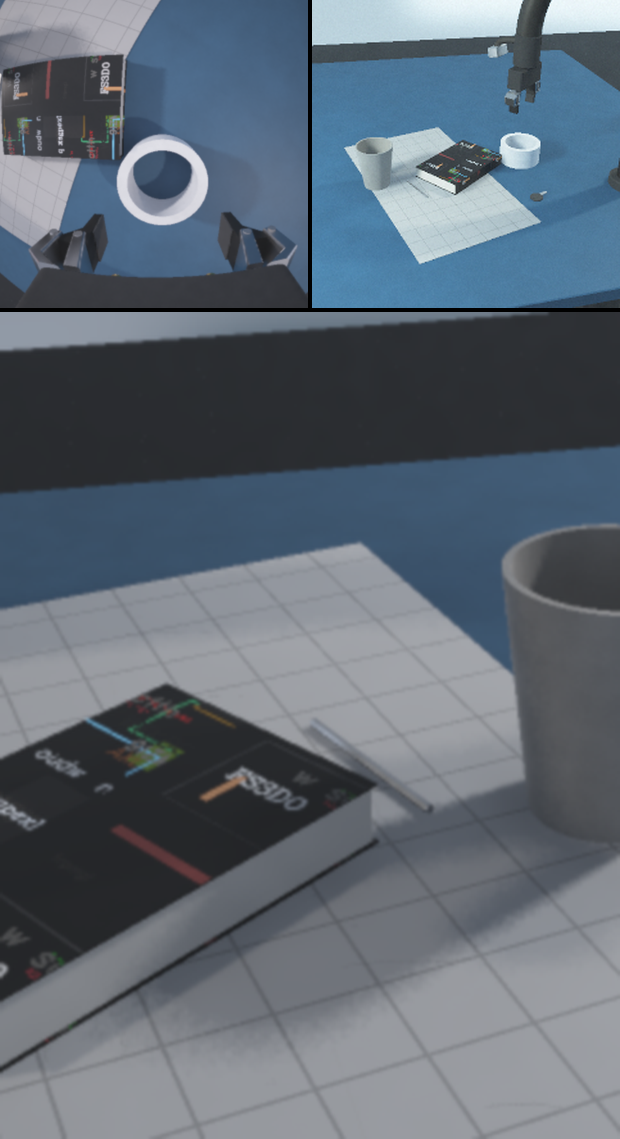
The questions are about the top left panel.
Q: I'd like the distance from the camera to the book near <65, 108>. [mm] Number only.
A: 218
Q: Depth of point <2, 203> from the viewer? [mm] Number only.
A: 279
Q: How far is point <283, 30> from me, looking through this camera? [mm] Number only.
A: 209
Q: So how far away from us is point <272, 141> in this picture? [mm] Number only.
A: 243
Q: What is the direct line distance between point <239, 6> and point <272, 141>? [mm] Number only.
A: 194
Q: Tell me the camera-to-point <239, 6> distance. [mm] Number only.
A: 207
